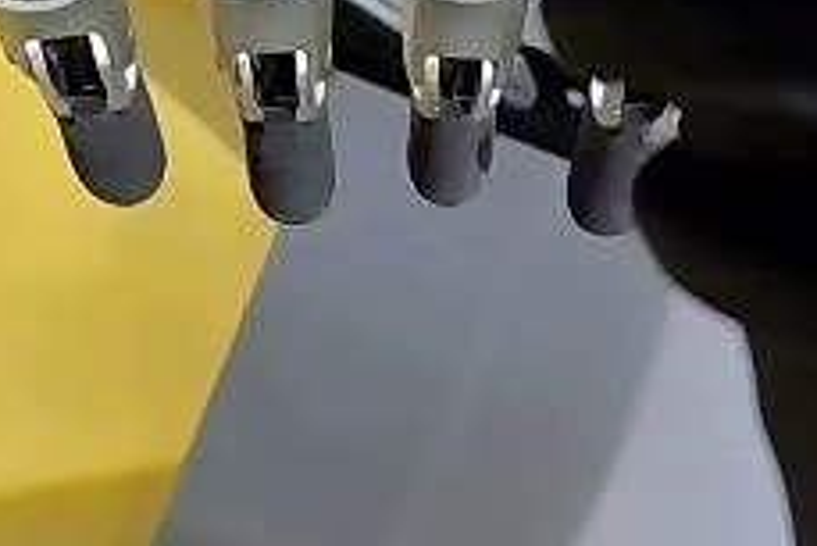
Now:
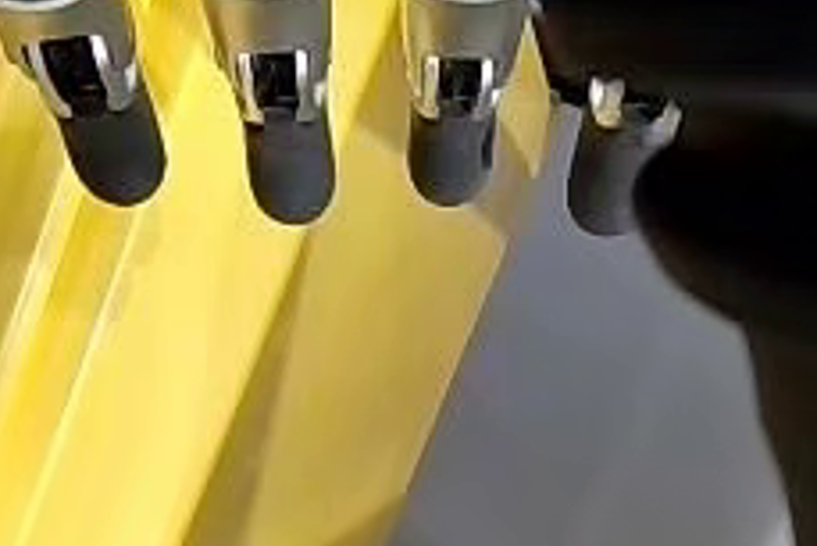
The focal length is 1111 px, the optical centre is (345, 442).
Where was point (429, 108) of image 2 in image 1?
on the gripper
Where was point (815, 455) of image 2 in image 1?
on the gripper
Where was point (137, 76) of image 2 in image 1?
on the gripper
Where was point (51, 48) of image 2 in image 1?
on the gripper
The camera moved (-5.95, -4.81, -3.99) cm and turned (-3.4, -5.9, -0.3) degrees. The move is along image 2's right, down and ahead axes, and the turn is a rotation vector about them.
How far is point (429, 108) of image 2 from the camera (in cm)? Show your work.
Match in image 1: it moves with the camera, so can't triangulate
Estimated depth ≈ 17.1 cm
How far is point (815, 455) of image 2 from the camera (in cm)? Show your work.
Match in image 1: it moves with the camera, so can't triangulate
Estimated depth ≈ 6.1 cm
